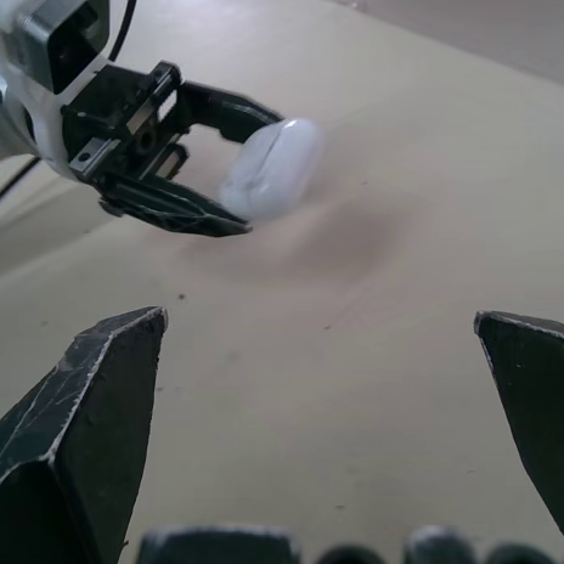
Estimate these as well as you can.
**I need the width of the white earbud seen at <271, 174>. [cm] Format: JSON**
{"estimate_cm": 3.5}

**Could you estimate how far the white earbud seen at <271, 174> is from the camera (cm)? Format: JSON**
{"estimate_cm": 20.8}

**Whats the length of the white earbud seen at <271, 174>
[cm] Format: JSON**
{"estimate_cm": 5.1}

